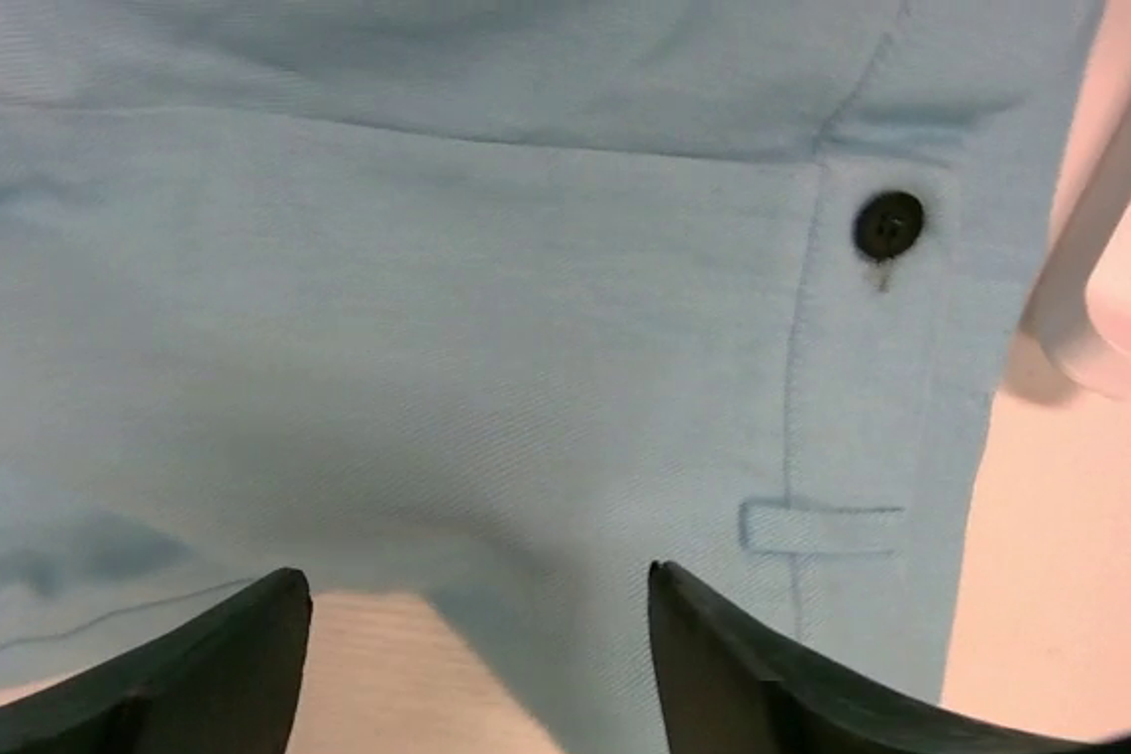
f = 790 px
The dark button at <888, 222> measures 21 mm across.
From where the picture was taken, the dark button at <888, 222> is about 219 mm away.
